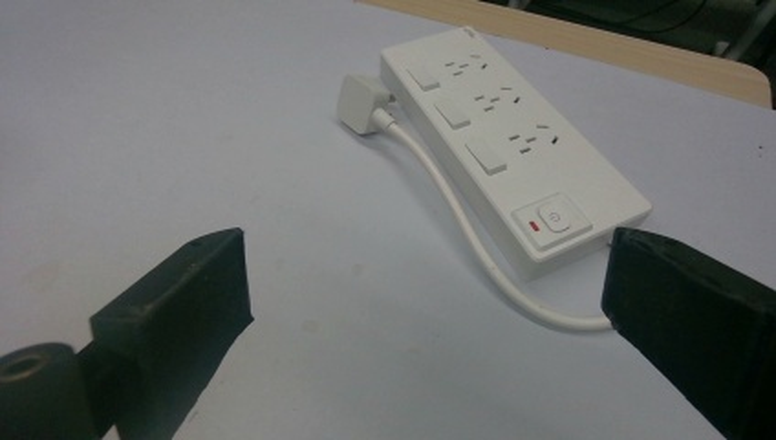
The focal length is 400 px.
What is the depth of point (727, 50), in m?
1.318
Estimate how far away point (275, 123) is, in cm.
31.0
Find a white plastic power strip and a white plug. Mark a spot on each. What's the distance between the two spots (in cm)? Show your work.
White plastic power strip: at (551, 197), depth: about 23.3 cm
White plug: at (365, 96), depth: about 27.8 cm
Offset across the image: about 13.4 cm
Depth offset = 27.8 - 23.3 = 4.5 cm
Straight-line distance = sqrt(offset across the image^2 + depth offset^2) = sqrt(13.4^2 + 4.5^2) = 14.1 cm
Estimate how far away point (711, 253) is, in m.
0.241
